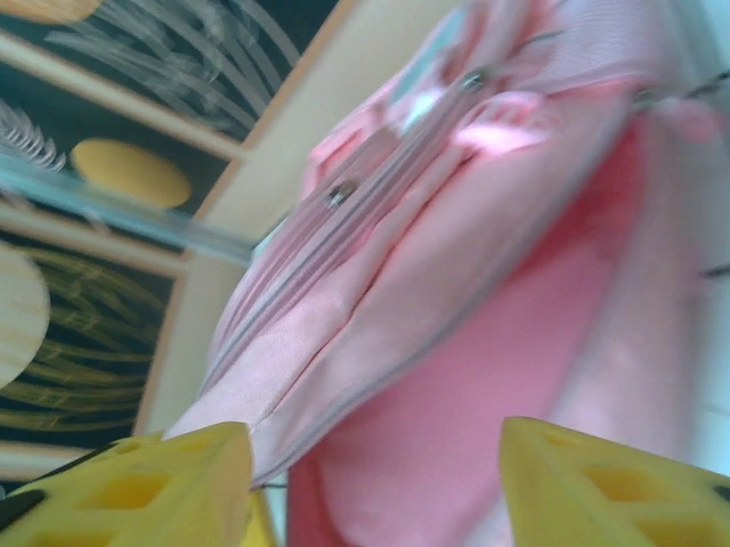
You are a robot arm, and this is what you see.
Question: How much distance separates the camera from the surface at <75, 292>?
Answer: Roughly 726 mm

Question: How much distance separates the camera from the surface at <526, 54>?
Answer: Roughly 278 mm

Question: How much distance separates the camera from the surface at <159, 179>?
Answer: Roughly 736 mm

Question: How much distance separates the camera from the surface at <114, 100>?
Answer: Roughly 588 mm

